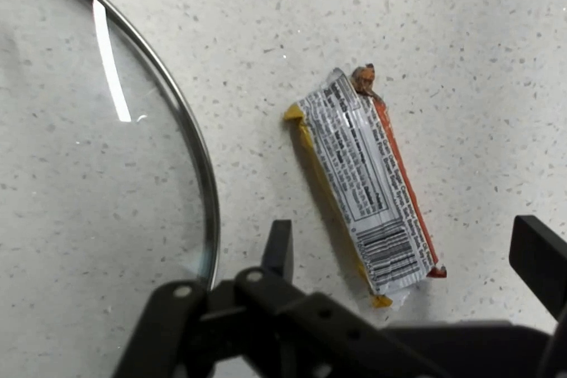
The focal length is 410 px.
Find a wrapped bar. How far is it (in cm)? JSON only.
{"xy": [367, 187], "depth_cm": 19.4}
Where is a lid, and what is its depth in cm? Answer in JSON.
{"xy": [87, 187], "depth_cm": 21.0}
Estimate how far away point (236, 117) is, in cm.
20.6
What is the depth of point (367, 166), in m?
0.191
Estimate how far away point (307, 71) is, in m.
0.202
